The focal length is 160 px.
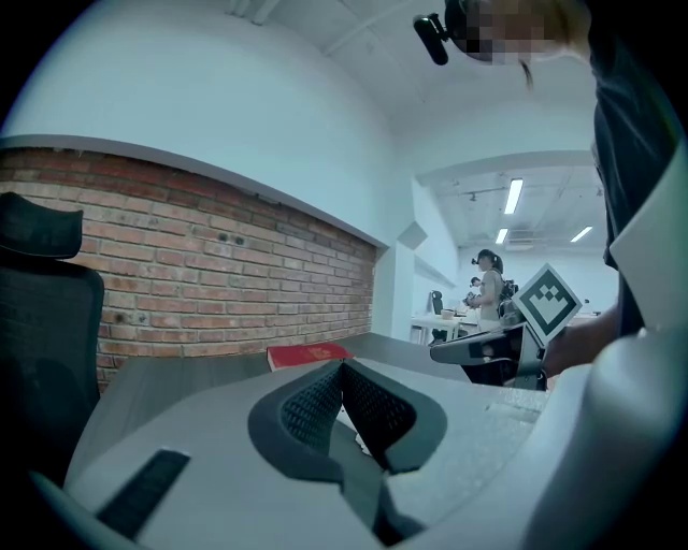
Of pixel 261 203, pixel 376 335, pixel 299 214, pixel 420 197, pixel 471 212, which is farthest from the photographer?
pixel 471 212

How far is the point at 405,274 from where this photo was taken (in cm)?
143.5

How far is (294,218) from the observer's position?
2.762 feet

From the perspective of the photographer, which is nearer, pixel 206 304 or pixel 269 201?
pixel 206 304

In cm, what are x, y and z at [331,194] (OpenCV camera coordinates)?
(-6.8, -45.6, 85.2)

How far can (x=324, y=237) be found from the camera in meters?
1.001

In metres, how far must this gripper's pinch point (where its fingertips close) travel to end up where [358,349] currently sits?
0.715

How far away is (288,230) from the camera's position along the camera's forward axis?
2.699 feet

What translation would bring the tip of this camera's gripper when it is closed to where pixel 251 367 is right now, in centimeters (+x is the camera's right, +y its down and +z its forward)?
(-31.0, 24.7, 33.5)

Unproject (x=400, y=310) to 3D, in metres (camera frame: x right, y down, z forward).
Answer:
(0.494, 0.305, 1.352)

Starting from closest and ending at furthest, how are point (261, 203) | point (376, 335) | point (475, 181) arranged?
point (261, 203), point (376, 335), point (475, 181)

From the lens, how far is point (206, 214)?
534 mm

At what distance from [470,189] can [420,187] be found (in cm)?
210.5

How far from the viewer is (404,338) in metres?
1.439

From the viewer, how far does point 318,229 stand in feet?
3.172

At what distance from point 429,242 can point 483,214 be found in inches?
97.77

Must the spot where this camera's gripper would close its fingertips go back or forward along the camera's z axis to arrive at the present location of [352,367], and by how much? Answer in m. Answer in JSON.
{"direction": "back", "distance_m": 0.021}

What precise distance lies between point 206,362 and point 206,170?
27.65 inches

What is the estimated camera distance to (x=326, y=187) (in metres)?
0.822

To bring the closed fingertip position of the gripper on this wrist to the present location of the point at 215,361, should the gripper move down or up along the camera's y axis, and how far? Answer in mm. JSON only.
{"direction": "down", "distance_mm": 235}

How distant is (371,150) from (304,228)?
3.123 ft

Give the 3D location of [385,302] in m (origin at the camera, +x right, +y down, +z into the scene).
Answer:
(0.347, 0.220, 1.317)

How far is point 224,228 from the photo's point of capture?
590 mm

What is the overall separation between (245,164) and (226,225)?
0.265 meters

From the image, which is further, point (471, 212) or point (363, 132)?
point (471, 212)

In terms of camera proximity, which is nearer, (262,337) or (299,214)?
(262,337)

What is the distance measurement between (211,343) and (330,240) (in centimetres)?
85.8
